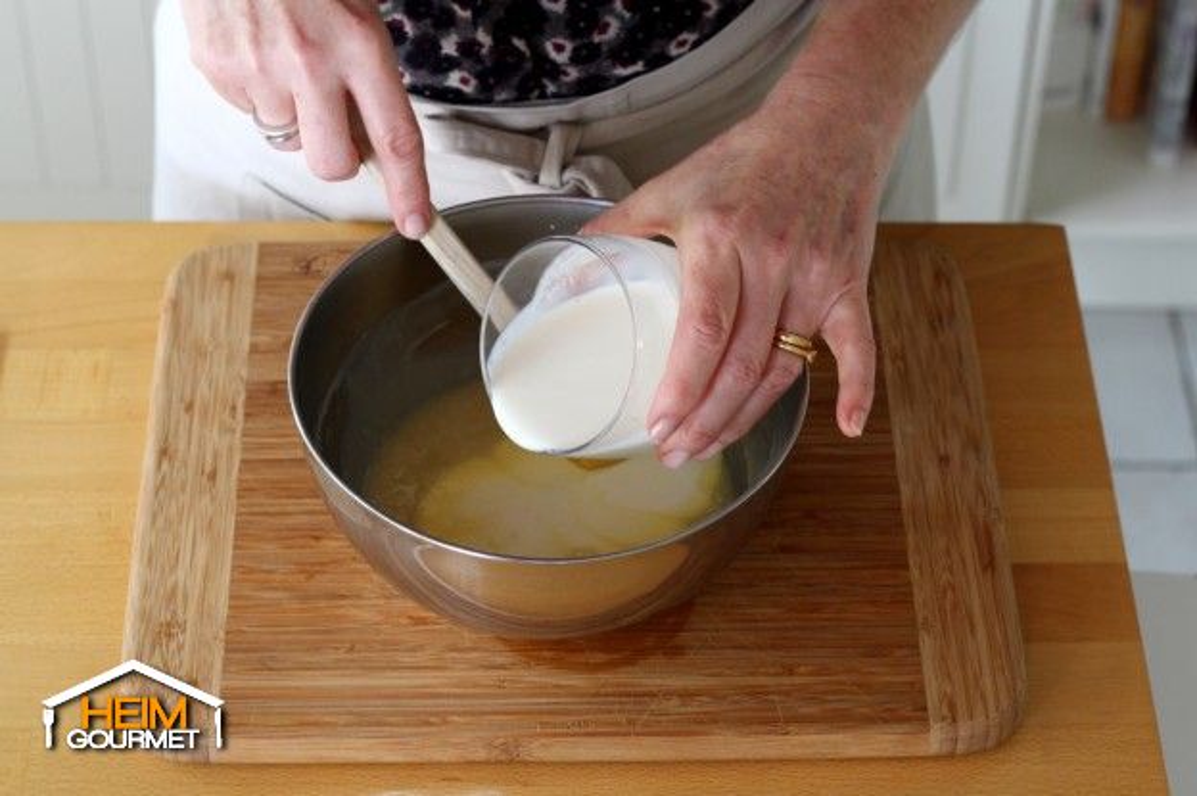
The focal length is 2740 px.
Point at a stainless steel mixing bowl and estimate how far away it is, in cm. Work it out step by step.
Position in the image: (434, 351)
Edges: (315, 294), (680, 601)
Size in pixels = sqrt((680 - 315)^2 + (601 - 294)^2) = 477 px
Actual size: about 22.0 cm
Depth = focal length * actual size / size in pixels = 2740 * 22.0 / 477 = 126.4 cm
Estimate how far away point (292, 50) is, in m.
1.192
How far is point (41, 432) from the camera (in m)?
1.330
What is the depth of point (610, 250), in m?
1.194
